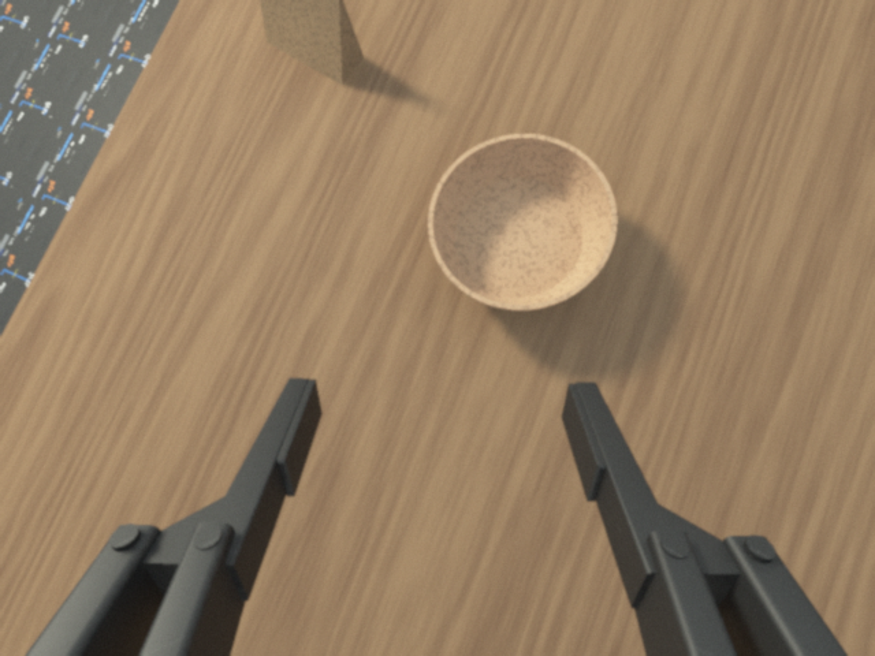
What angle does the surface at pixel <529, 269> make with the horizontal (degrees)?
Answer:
0°.
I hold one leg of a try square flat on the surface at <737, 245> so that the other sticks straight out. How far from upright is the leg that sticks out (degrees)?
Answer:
0°.
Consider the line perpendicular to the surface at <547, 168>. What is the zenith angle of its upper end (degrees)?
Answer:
60°.
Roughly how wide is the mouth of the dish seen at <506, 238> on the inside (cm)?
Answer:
9 centimeters.
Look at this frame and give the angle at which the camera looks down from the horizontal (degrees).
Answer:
78°.
